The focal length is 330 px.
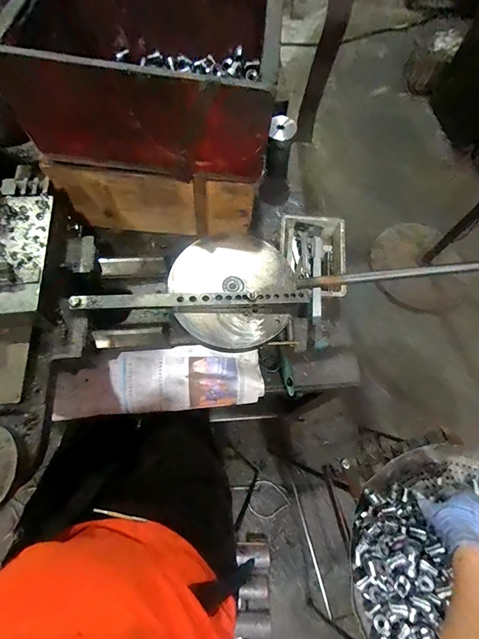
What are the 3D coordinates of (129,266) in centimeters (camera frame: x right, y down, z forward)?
(-17.4, -8.4, 52.9)

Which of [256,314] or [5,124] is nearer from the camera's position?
[256,314]

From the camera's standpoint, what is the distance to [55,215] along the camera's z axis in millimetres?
469

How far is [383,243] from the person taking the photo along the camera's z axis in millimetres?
1587

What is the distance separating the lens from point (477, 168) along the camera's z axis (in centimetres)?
172.7

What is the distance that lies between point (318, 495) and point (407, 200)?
5.641 ft

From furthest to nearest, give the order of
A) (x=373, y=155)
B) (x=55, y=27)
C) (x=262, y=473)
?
(x=373, y=155) → (x=262, y=473) → (x=55, y=27)

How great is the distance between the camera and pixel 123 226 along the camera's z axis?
668 mm

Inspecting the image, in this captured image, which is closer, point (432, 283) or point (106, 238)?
point (106, 238)

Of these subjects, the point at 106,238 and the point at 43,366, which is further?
the point at 106,238

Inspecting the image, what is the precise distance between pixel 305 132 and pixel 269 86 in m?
0.425

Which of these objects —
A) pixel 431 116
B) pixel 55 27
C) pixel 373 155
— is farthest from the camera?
pixel 373 155

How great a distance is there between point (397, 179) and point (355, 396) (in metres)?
1.396

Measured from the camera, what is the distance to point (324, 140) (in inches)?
80.12

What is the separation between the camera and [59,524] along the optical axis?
0.463m

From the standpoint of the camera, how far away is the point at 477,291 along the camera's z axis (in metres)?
1.247

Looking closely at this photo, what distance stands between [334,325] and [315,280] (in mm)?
142

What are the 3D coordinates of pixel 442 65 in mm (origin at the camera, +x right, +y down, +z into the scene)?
(1290, -1617, 2115)

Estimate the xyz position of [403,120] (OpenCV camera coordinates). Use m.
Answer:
(0.941, -1.145, 1.911)

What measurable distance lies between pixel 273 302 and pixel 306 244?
9.99 inches

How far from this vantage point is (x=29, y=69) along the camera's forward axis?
0.497 meters

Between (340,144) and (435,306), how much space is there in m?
1.262

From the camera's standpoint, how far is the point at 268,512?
112.9 cm
